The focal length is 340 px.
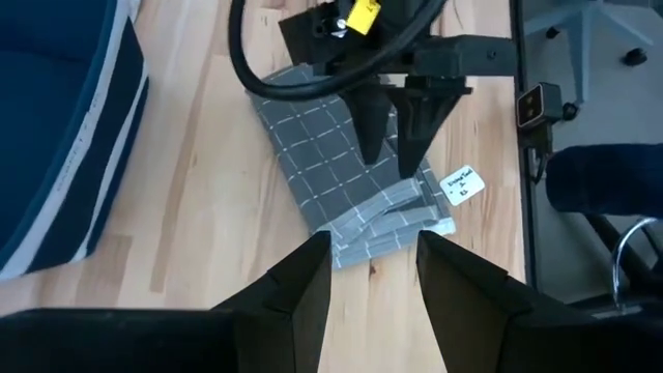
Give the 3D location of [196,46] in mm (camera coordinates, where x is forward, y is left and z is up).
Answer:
(428, 178, 185)

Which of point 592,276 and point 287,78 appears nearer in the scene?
point 287,78

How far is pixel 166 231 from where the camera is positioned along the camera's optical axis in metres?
0.362

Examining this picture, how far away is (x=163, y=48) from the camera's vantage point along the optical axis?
0.423 meters

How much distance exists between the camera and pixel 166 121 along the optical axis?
396 millimetres

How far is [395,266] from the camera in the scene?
14.93 inches

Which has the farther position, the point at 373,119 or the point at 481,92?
the point at 481,92

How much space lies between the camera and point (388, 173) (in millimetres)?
360

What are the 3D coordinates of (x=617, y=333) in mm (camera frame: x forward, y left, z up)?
(37, -31, -16)

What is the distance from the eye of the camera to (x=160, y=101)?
0.403 metres

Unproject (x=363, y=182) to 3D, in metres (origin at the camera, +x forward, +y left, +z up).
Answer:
(0.359, -0.030, 0.007)

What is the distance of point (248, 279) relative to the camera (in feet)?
1.175

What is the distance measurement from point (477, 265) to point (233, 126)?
1.220 ft

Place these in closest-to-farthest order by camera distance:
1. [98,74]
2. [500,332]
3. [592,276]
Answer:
[500,332] < [98,74] < [592,276]

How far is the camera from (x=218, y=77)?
41.9 centimetres

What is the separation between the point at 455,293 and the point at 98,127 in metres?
0.331

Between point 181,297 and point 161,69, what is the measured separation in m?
0.276

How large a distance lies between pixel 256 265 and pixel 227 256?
0.033m

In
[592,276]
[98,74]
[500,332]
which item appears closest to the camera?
[500,332]

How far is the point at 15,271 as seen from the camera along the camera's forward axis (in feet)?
0.802

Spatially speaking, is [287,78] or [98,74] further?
[287,78]

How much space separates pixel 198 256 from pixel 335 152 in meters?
0.185

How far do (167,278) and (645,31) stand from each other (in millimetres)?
1923
